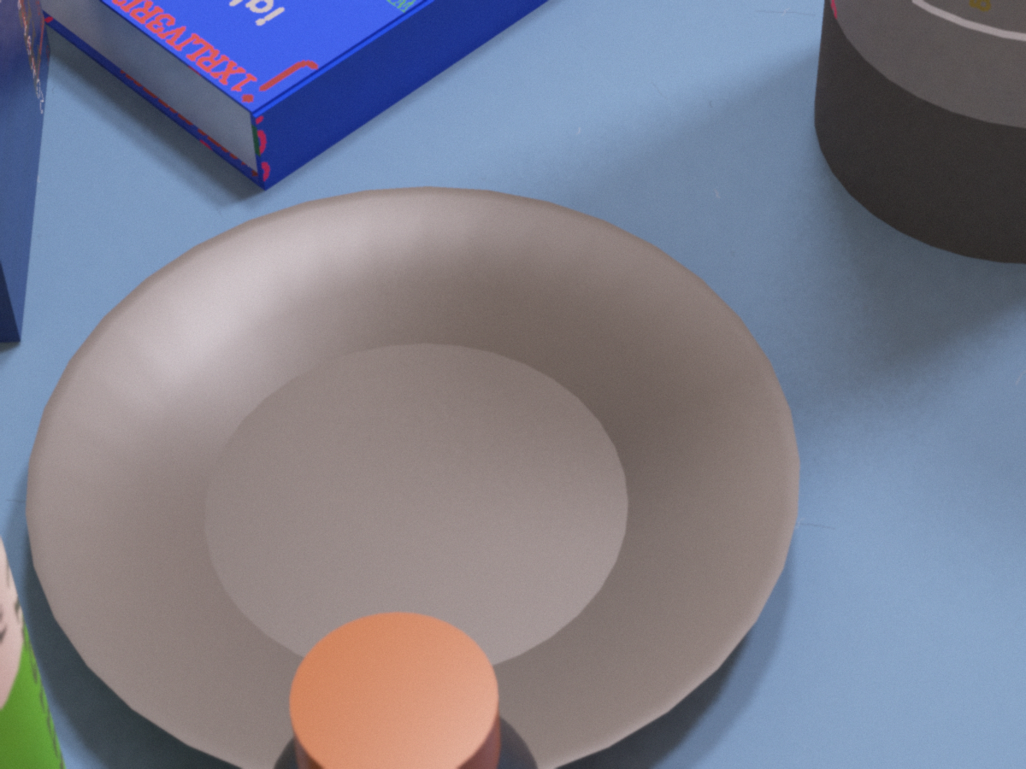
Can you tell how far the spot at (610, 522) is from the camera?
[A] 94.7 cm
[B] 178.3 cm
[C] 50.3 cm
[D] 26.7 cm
C
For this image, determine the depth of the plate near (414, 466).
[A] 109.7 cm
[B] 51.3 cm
B
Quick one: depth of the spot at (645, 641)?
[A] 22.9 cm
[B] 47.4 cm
B
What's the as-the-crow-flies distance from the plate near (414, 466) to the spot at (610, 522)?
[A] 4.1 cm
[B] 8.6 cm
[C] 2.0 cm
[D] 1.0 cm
A
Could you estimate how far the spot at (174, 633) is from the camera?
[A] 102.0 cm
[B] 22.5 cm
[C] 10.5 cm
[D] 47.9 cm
D
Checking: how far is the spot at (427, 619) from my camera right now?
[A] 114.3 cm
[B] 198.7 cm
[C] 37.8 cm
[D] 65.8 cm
C
